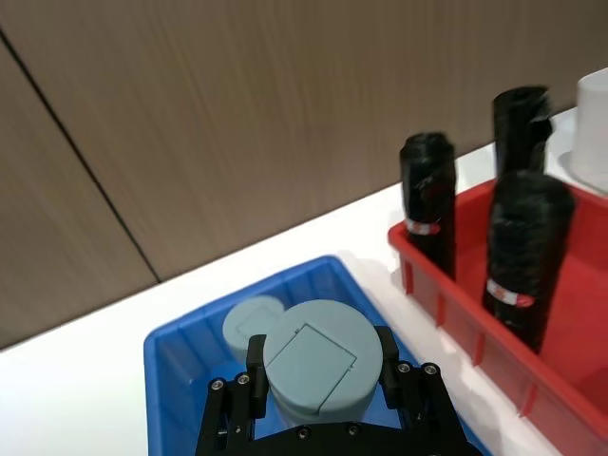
does the point at (536, 290) sit closer to the lens than the box at (176, 348) does
Reply YES or NO.
Answer:
YES
The point at (539, 160): less than 80 cm from camera? Reply YES or NO.
Answer:
YES
Tell me by how much the point at (55, 98) is farther from the camera than the held lid at (314, 359). [cm] A rough figure will do.
Answer:
approximately 18 cm
Which one's further back, the point at (100, 391) or the point at (453, 232)?
Answer:
the point at (100, 391)
Tell me which of the point at (521, 181) and the point at (112, 28) sits nearer to the lens.
Answer:
the point at (521, 181)
